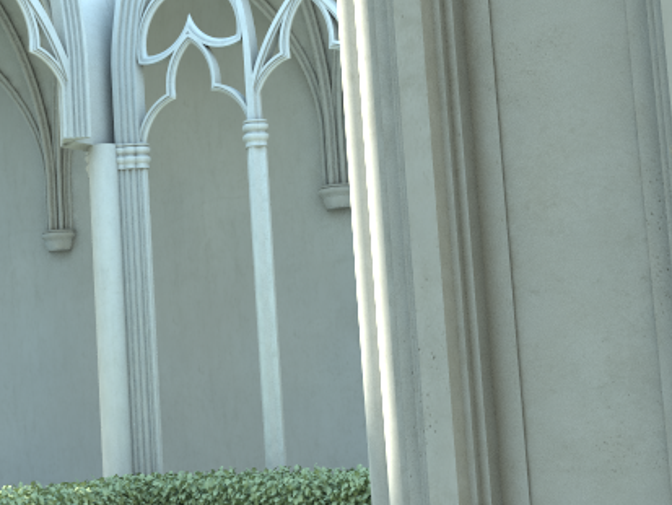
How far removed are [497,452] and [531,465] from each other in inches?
2.1

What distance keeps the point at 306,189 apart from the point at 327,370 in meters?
2.24

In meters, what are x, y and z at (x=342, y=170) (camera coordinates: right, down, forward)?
(0.07, -0.99, 17.39)

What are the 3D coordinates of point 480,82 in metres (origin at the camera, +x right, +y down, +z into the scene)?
(0.22, -0.26, 2.20)

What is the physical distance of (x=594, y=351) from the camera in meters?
2.08

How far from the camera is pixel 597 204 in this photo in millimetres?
2095

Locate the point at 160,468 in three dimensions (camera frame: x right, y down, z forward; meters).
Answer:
(-1.66, 2.03, 13.55)

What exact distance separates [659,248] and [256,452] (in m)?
16.2

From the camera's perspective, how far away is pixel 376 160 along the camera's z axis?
2.42 m

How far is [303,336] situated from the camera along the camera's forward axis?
58.2 feet

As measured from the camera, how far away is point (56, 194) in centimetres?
1987

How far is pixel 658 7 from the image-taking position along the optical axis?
2.00 m

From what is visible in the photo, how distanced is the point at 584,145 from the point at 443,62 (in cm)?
25

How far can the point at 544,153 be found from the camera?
2141mm

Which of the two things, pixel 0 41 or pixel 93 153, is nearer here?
pixel 93 153

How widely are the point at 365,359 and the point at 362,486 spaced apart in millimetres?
8795

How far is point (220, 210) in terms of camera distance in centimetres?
1851

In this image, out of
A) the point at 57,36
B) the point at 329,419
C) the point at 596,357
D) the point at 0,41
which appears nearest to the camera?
the point at 596,357

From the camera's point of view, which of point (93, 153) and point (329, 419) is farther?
point (329, 419)

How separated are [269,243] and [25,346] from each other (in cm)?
826

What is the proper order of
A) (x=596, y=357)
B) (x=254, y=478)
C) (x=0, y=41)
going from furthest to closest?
(x=0, y=41), (x=254, y=478), (x=596, y=357)

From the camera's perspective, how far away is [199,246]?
1867 cm
